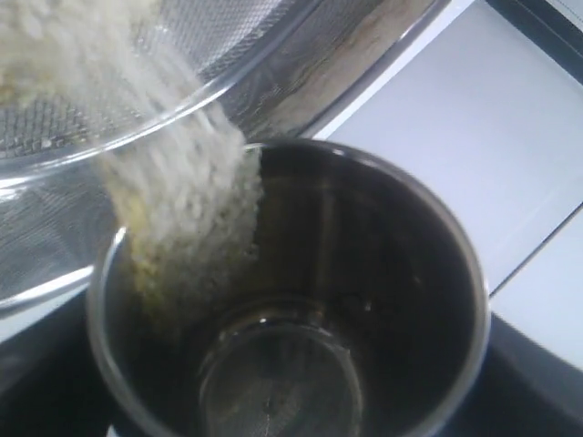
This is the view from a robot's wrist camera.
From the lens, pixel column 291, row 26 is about 191mm away.
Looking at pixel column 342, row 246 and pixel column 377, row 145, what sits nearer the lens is pixel column 342, row 246.
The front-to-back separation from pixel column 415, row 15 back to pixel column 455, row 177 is 808mm.
